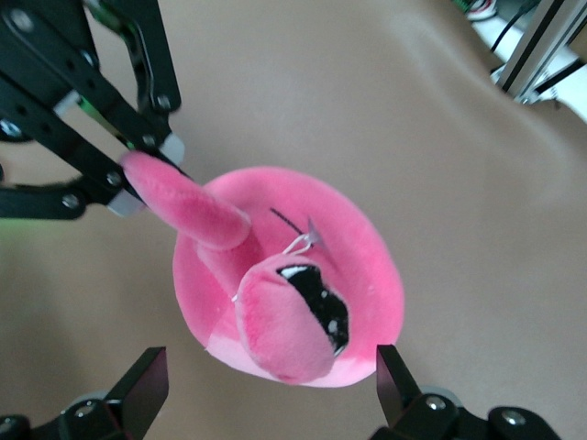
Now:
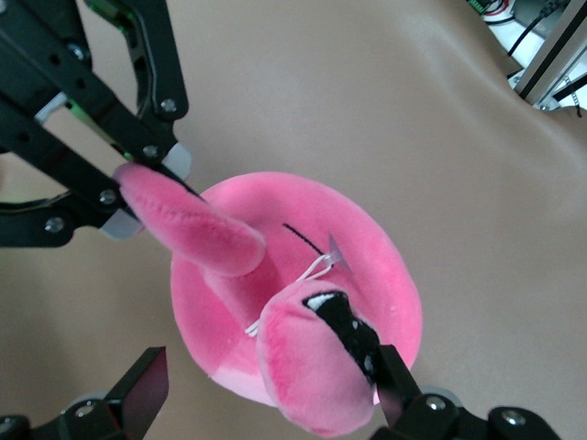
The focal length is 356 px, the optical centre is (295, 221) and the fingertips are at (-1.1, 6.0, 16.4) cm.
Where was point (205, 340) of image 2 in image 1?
[199, 310]
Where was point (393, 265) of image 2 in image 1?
[373, 249]
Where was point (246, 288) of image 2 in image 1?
[232, 261]
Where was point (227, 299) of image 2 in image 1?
[216, 271]
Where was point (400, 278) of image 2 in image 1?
[380, 261]
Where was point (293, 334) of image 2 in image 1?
[265, 295]
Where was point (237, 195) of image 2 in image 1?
[230, 184]
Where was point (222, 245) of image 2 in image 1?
[210, 219]
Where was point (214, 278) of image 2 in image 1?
[205, 252]
